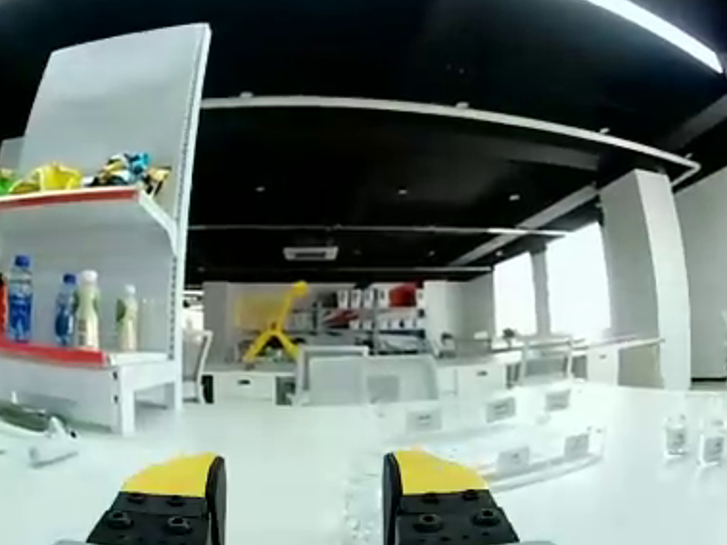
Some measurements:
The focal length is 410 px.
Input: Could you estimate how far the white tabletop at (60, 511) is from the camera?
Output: The white tabletop at (60, 511) sits 295mm from the camera.
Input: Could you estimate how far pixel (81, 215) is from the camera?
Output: Pixel (81, 215) sits 826mm from the camera.
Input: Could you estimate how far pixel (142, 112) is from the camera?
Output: Pixel (142, 112) sits 1120mm from the camera.
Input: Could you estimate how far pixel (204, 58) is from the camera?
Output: Pixel (204, 58) sits 1228mm from the camera.
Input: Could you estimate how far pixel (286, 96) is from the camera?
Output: Pixel (286, 96) sits 2846mm from the camera.
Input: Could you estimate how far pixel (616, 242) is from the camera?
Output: Pixel (616, 242) sits 4212mm from the camera.
